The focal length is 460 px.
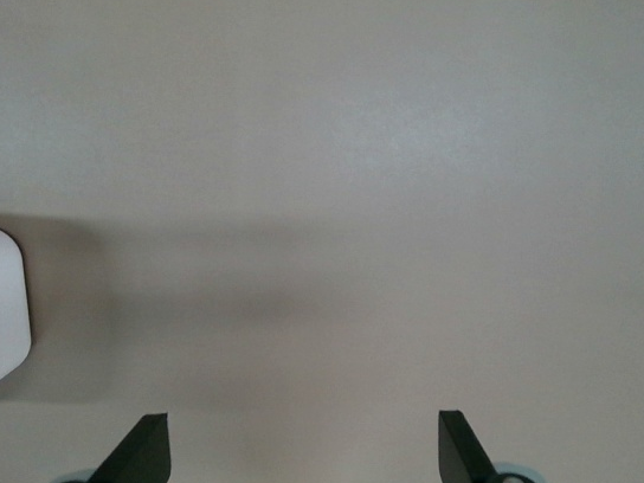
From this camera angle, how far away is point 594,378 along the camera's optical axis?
1.990ft

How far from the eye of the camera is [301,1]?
0.552 meters

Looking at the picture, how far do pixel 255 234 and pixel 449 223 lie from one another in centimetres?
25.0

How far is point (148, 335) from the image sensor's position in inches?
24.37

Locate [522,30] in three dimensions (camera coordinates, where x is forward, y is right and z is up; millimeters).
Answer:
(547, 241, 254)

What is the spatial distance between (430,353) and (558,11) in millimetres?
453

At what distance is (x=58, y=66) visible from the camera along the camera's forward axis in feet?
1.880

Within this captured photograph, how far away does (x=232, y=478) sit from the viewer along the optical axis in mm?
646

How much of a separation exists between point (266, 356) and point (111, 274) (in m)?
0.232

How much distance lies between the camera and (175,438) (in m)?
0.639

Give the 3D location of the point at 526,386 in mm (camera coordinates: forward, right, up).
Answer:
(612, 280, -199)

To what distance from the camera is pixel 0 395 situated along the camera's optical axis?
63.7 cm

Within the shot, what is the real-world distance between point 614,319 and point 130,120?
67.9 centimetres

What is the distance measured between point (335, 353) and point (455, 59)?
15.84 inches

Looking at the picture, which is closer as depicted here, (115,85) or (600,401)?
(115,85)

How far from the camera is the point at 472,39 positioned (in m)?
0.551

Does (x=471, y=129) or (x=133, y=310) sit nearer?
(x=471, y=129)

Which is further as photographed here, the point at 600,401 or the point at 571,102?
the point at 600,401

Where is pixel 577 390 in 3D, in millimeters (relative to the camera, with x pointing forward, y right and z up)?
(610, 350, -204)

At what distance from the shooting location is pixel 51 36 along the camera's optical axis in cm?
56.8

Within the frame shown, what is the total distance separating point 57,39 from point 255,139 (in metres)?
0.267
